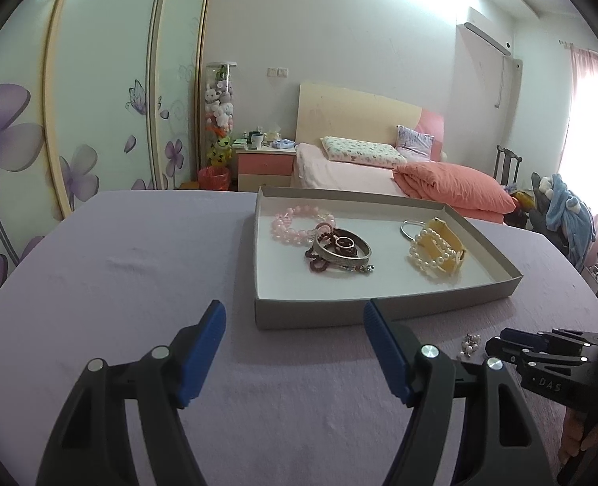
**Checking: how far is the point at 358,195 from my camera right now? Don't use digits.**
Thirty-five centimetres

**How far into the scene is the point at 326,148, counting from the camera? Don't use digits.**
One hundred eighty centimetres

**The point at 432,60: less than 80 centimetres from camera?**
No

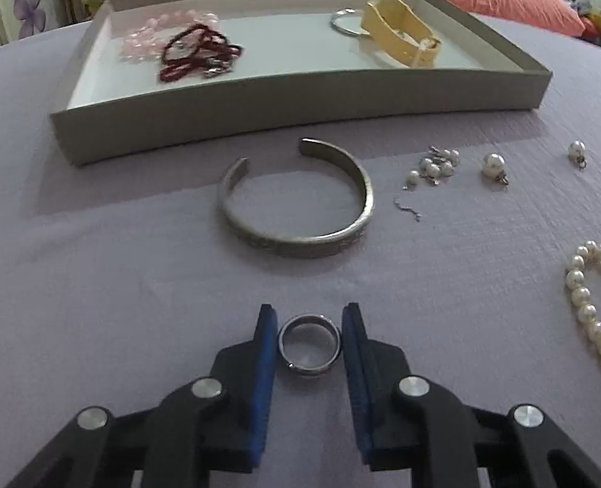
**Checking: how far is the point at 144,447 from my camera right now? Don't use digits.**
Six centimetres

**How far into the scene is the point at 414,153, counting from the camera? Don't use digits.**
Twenty centimetres

**The point at 288,100: less than 30 centimetres from camera?**
Yes

